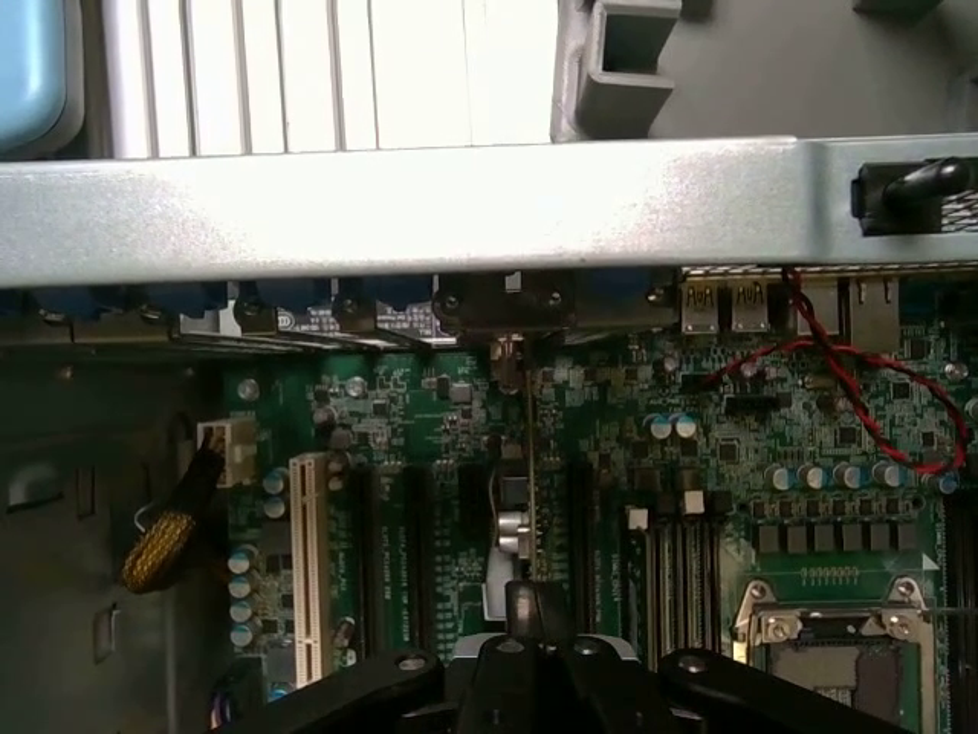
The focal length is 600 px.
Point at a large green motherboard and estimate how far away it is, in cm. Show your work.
Location: (735, 519)
Edge pixels: (229, 501), (945, 539)
Size in the image = sqrt((945 - 229)^2 + (539 - 501)^2) = 717 px
True size ≈ 27.5 cm
Depth = focal length * true size / size in the image = 600 * 27.5 / 717 = 23.0 cm
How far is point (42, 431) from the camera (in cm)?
15.0
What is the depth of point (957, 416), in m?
0.224
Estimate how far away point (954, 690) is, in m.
0.227
